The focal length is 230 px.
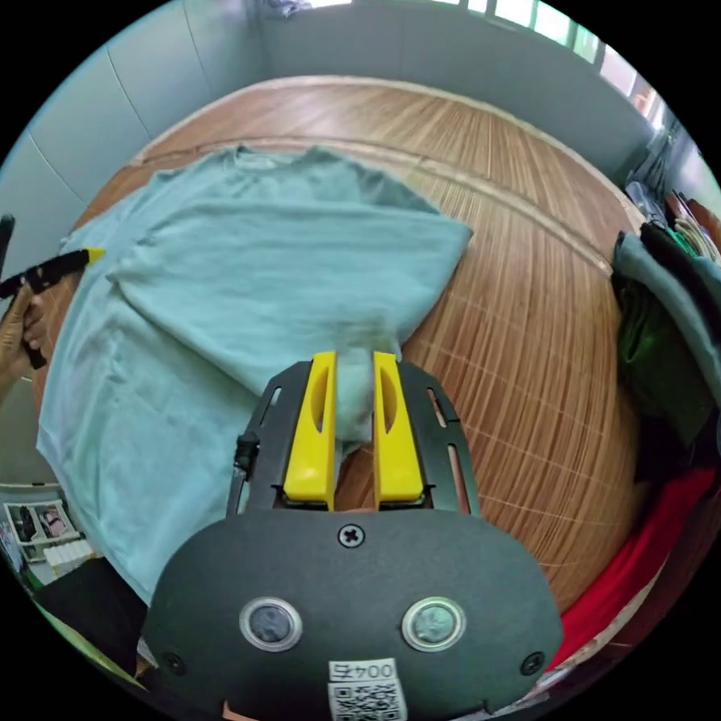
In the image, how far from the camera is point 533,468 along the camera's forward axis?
169mm

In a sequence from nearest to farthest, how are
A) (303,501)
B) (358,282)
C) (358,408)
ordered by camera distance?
(303,501), (358,408), (358,282)

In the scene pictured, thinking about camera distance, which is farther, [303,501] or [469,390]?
[469,390]

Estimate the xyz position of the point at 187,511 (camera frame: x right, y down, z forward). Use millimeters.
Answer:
(-167, 145, 147)

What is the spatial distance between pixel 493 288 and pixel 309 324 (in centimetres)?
19.3

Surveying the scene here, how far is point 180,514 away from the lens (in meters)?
0.146

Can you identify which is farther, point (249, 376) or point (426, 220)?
point (426, 220)

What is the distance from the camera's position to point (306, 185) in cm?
23.8

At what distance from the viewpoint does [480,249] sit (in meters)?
0.222

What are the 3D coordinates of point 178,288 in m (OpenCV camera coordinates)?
(-0.206, -0.083, 0.198)

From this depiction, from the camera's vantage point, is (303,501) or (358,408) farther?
(358,408)

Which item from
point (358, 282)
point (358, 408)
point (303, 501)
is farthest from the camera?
point (358, 282)

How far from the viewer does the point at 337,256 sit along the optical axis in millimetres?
209

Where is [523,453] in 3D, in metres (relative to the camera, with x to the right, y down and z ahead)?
(0.158, 0.088, 0.173)

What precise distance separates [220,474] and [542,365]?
0.332 m

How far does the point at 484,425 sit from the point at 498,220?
0.858ft

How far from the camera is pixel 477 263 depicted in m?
0.218

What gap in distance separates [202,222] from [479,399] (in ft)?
1.228

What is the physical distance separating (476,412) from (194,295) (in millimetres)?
305

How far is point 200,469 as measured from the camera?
16.2 cm

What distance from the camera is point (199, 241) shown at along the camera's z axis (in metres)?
0.206

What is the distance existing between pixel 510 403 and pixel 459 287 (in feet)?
0.410

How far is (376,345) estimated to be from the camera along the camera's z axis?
0.177 meters
